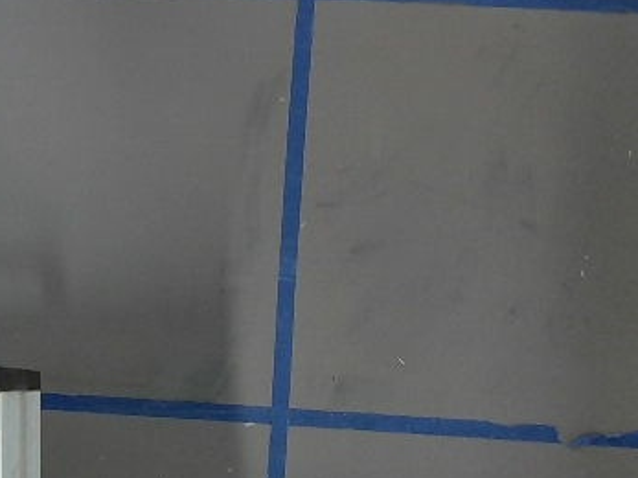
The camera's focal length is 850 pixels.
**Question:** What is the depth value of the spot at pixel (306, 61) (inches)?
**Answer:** Approx. 19.0 in

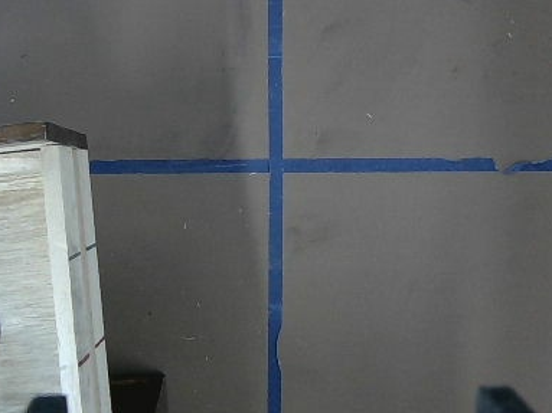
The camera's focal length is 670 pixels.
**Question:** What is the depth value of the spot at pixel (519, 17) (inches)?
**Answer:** Approx. 18.5 in

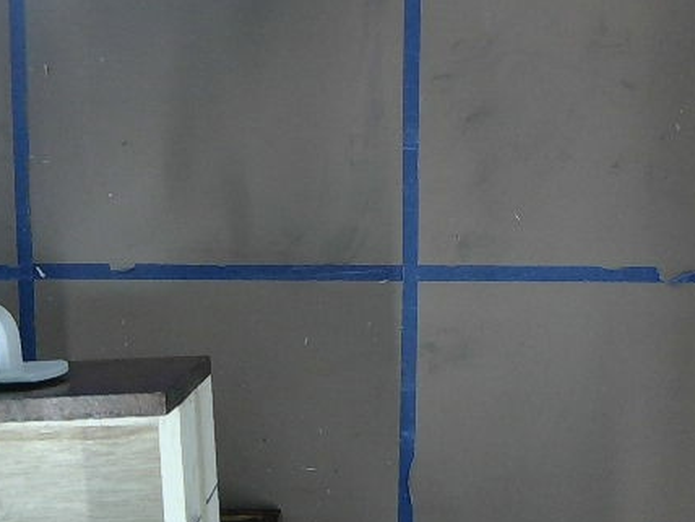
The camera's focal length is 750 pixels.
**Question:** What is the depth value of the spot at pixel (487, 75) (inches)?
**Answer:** Approx. 18.1 in

